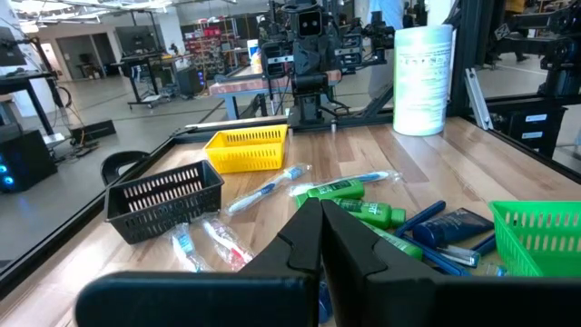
Which way, up or down in the image, would the bottle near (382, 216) have to slide to end up at the yellow tray near (245, 149)?
up
Compared to the yellow tray near (245, 149), does the bottle lie to the left or the right in this wrist-camera image?
right
In terms of distance from the camera, is the bottle closer or farther than the yellow tray near (245, 149)?
closer
Would the gripper, opening to 20cm, be wide enough for the yellow tray near (245, 149)? Write 1 for yes and 0 for no.
1
